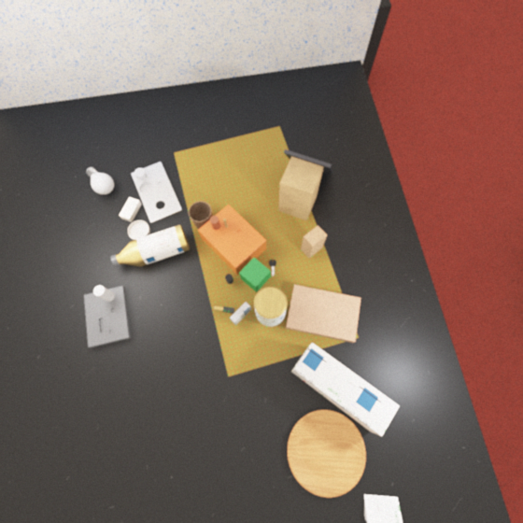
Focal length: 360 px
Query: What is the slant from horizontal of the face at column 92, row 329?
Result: Roughly 0 deg
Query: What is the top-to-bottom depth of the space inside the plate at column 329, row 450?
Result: Roughly 1.0 centimeters
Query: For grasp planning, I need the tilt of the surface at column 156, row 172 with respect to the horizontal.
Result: Roughly 0 deg
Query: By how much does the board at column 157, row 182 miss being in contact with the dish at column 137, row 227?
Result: Roughly 1.0 centimeters
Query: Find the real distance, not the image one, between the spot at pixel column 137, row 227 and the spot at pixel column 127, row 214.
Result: Roughly 4.4 centimeters
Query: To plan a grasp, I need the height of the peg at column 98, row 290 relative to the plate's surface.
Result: Roughly 6.1 centimeters
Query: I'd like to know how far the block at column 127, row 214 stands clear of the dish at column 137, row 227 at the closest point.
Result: Roughly 1.2 centimeters
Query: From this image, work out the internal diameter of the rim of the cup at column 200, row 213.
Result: Roughly 5.6 centimeters
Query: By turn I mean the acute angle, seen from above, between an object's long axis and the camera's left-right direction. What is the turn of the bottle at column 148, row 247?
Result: Roughly 20 deg
